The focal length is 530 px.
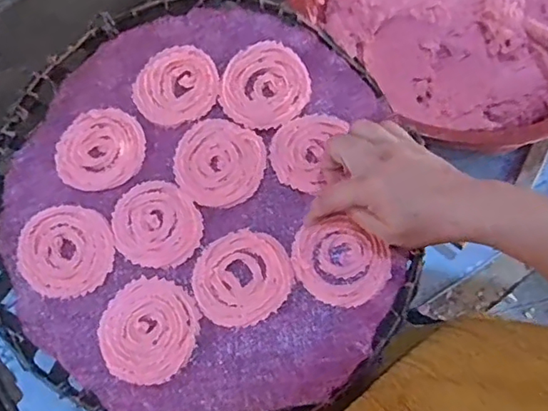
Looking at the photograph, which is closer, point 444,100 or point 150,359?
point 150,359

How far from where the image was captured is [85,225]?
0.463 m

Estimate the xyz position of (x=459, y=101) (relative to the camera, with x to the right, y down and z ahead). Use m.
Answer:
(0.205, -0.114, 0.589)

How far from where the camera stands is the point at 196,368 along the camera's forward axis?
1.387 ft

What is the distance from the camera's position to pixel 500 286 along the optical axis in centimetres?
61.1

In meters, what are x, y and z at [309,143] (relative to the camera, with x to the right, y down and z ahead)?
(0.030, -0.053, 0.457)

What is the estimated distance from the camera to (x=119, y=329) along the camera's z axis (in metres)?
0.435

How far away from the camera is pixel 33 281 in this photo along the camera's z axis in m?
0.455

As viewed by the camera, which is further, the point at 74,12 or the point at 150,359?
the point at 74,12

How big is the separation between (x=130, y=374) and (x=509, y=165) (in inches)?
19.37

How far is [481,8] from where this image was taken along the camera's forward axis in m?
0.608

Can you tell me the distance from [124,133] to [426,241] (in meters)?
0.281

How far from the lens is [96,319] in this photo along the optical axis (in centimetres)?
44.3

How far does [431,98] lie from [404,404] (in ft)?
1.254

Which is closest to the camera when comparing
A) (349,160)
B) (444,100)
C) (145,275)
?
(349,160)

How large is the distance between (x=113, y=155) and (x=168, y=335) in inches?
6.64

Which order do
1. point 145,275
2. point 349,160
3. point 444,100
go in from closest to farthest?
point 349,160 < point 145,275 < point 444,100

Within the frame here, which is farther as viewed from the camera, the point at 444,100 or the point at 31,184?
the point at 444,100

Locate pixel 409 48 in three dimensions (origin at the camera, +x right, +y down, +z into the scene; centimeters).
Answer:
(15.4, -17.8, 61.2)

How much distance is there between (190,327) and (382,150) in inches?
8.17

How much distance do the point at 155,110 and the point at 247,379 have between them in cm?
25.0

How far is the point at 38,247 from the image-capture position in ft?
1.512

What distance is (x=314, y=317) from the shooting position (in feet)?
1.376
